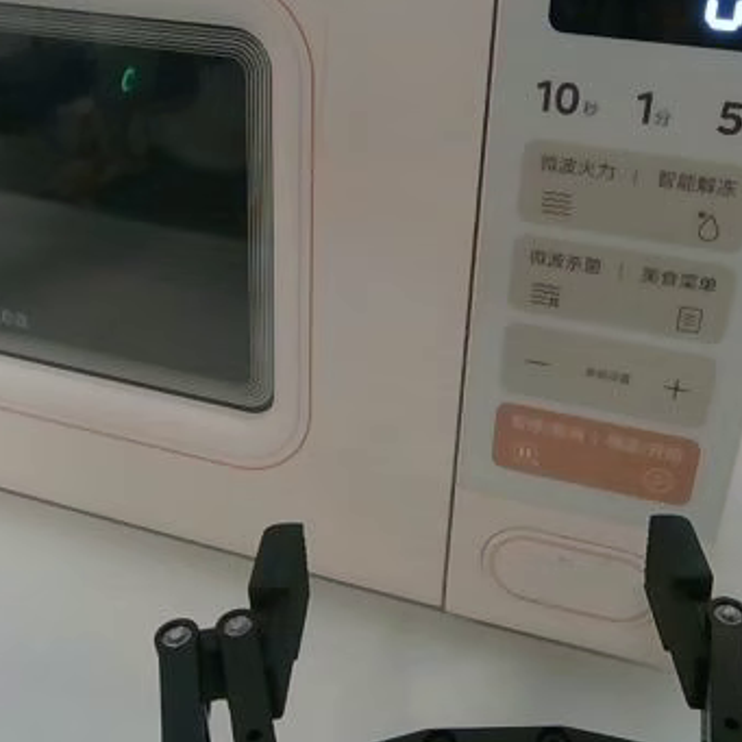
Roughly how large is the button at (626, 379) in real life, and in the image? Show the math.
Actual span ≈ 5.9 cm
Edge pixels: (503, 356), (710, 395)
Span in the image = √((710 − 503)² + (395 − 356)²) = 211 px
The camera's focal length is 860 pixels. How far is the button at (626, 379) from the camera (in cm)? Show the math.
Depth = focal length × actual span ÷ span in the image = 860 × 5.9 ÷ 211 = 24.0 cm
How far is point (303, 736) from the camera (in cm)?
26.3
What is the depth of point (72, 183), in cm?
28.1
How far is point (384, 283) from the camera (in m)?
0.254
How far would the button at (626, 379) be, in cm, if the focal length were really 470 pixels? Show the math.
Depth = focal length × actual span ÷ span in the image = 470 × 5.9 ÷ 211 = 13.1 cm
